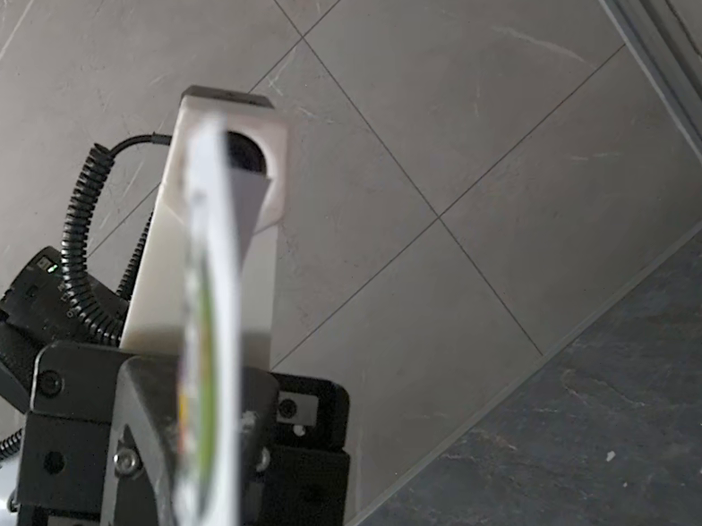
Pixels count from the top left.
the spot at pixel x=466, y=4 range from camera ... 729 millimetres.
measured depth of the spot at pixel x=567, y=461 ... 618 millimetres.
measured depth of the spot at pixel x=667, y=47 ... 786 millimetres.
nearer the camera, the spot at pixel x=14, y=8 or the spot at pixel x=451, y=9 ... The spot at pixel x=14, y=8.
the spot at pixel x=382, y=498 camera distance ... 785 millimetres.
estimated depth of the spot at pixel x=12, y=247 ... 616 millimetres.
